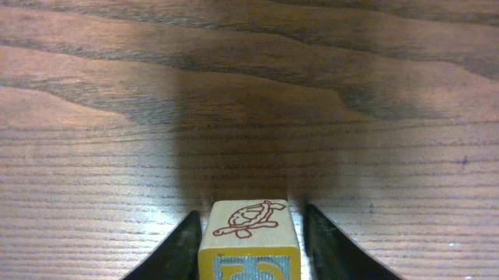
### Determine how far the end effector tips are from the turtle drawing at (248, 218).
11 mm

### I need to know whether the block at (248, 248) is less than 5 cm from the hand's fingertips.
yes

